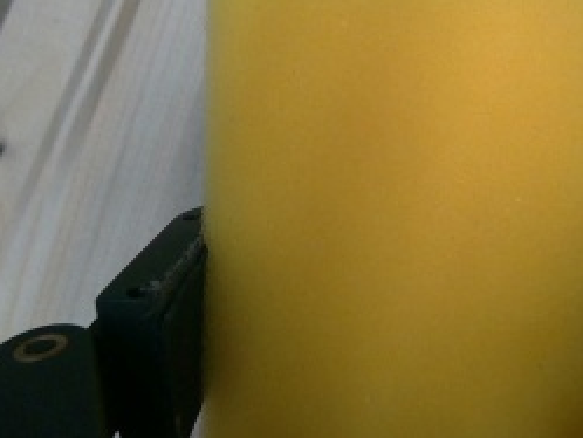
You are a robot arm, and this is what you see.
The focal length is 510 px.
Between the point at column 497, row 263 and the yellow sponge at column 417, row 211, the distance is 1.4 cm.
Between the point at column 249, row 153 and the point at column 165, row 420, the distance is 3.9 cm.
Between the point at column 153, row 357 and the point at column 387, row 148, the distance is 4.3 cm.
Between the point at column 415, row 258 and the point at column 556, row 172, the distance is 2.5 cm.
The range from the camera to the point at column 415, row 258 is 7.4 cm.
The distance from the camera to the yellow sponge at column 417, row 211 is 7.4 cm.
